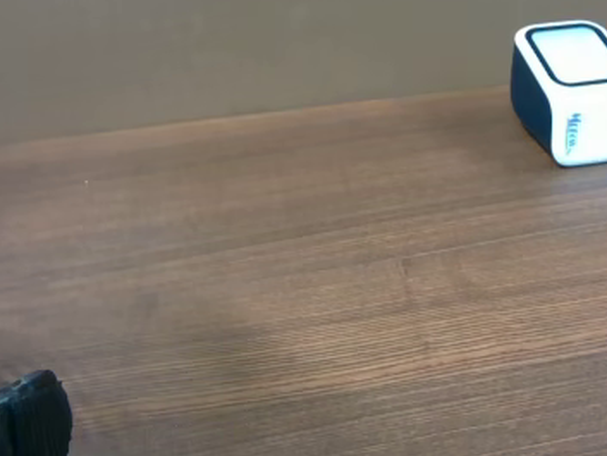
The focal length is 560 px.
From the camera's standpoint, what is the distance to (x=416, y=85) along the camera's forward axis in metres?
0.601

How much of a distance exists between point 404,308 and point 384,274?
0.035m

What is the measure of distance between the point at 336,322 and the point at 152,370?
0.107 m

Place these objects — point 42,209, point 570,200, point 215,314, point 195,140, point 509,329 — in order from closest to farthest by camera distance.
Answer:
point 509,329
point 215,314
point 570,200
point 42,209
point 195,140

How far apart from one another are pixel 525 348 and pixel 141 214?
311 millimetres

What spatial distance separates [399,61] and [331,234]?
26.6 cm

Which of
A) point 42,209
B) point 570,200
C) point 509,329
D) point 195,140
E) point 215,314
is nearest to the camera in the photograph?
point 509,329

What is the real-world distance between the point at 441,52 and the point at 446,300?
1.121 ft

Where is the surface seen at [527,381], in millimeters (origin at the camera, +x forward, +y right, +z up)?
(283, 116, -80)

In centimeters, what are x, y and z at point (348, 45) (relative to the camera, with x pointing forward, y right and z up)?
(57.4, 4.7, 19.1)

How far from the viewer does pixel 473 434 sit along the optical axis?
0.863 ft

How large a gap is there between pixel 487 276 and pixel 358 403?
126mm

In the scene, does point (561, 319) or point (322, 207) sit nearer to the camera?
point (561, 319)

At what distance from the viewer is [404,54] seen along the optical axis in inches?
22.90

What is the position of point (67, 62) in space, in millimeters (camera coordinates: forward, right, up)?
(573, -233, 165)

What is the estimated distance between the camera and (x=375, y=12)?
0.556m

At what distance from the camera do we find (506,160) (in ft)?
1.537

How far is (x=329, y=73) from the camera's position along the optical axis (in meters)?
0.589

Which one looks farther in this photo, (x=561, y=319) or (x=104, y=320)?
(x=104, y=320)

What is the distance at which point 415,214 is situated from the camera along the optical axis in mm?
419

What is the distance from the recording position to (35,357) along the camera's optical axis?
0.348m

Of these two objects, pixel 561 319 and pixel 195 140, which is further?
pixel 195 140

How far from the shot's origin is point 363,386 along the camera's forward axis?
0.972 feet
